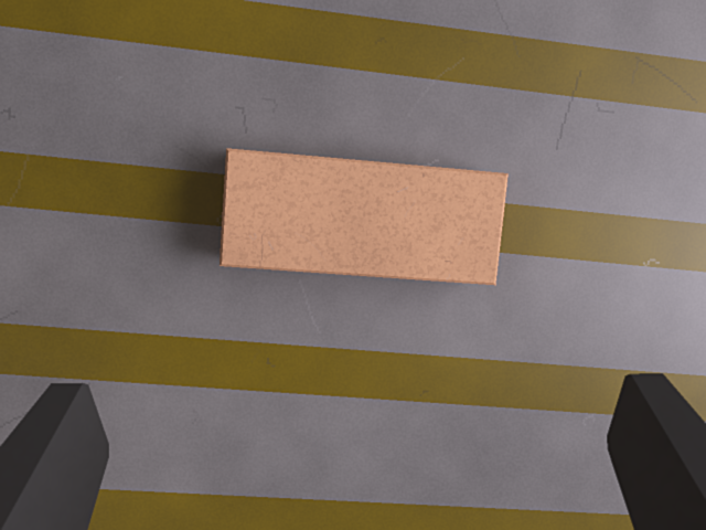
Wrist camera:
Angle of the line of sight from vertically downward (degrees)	10°
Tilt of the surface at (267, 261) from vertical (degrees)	89°
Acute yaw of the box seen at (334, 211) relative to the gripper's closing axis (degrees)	6°
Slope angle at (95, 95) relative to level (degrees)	0°
